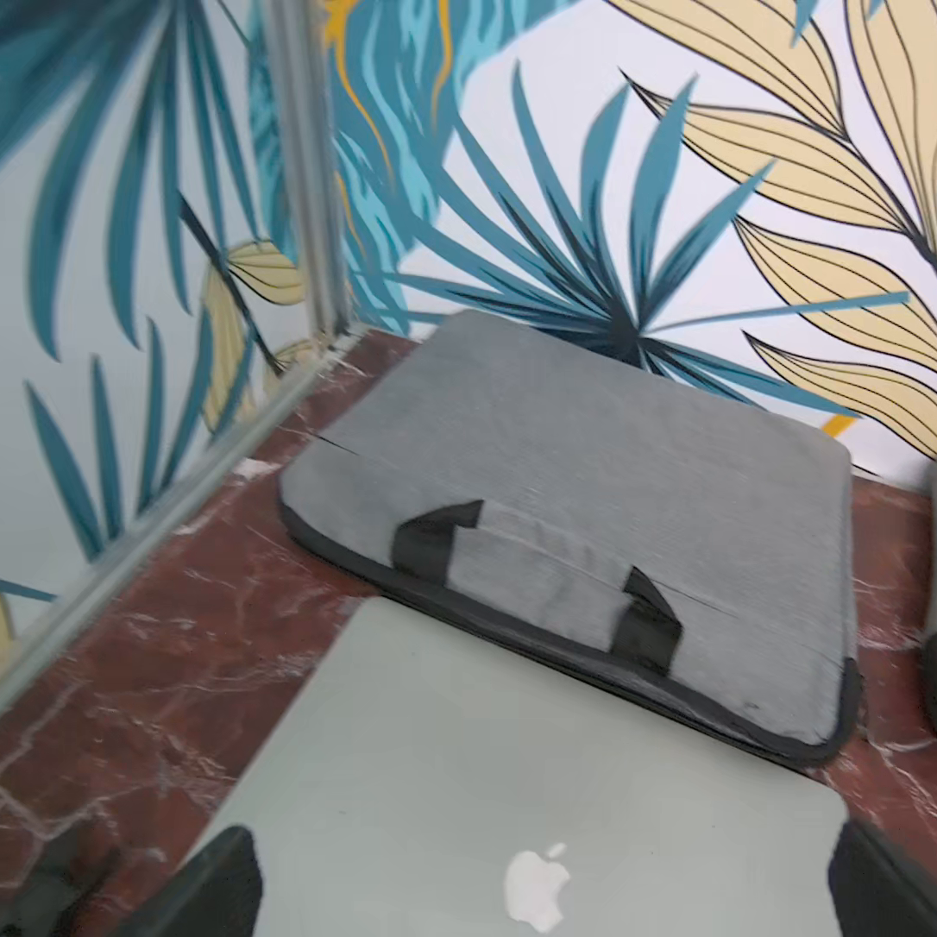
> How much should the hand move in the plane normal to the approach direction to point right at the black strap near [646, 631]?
The alignment correction needed for the black strap near [646, 631] in the gripper's own frame is 6.2 cm right and 12.7 cm down.
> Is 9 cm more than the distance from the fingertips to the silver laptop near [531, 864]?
no
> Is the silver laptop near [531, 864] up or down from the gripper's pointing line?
In gripper coordinates, the vertical direction toward the silver laptop near [531, 864] is down.
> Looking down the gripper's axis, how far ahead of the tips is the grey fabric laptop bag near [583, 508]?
31.7 cm in the pointing direction.
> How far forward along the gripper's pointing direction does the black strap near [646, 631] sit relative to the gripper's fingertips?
Around 21.9 cm forward.
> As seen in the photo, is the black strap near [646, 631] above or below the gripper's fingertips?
The black strap near [646, 631] appears above the gripper's fingertips in the photo.
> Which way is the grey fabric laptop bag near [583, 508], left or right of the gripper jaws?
Looks like right.
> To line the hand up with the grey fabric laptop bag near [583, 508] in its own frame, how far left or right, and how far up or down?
The sideways and vertical offset from the gripper's axis to the grey fabric laptop bag near [583, 508] is 2.9 cm right and 9.8 cm down.
